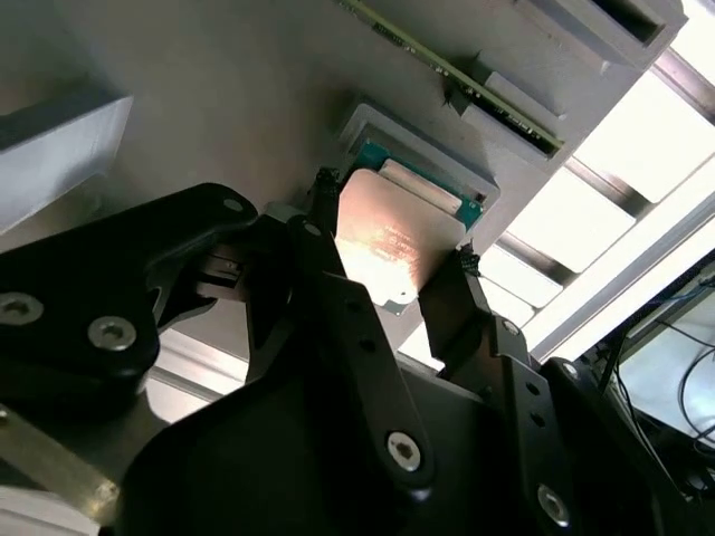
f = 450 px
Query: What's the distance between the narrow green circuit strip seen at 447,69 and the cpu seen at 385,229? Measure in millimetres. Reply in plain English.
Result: A string stretched from the narrow green circuit strip seen at 447,69 to the cpu seen at 385,229 would measure 51 mm.
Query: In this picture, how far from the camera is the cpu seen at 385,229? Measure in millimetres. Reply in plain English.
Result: The camera sees the cpu seen at 385,229 at a depth of 145 mm.
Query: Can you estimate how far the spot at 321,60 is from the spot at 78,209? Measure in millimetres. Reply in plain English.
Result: The estimated distance from the spot at 321,60 to the spot at 78,209 is 113 mm.
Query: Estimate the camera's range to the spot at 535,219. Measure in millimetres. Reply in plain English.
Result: In camera coordinates, the spot at 535,219 has a depth of 178 mm.
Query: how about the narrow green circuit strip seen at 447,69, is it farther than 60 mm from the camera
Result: Yes
